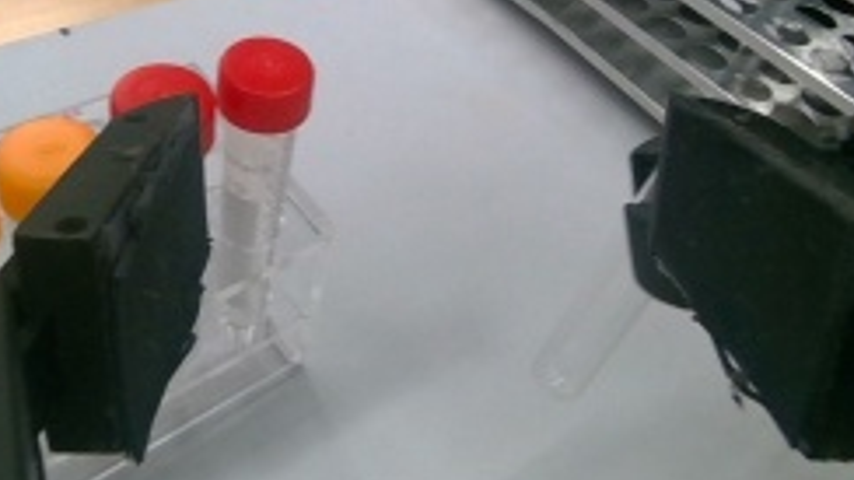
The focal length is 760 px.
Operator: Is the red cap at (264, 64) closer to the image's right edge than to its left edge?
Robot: No
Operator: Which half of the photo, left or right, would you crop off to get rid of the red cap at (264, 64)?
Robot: Left
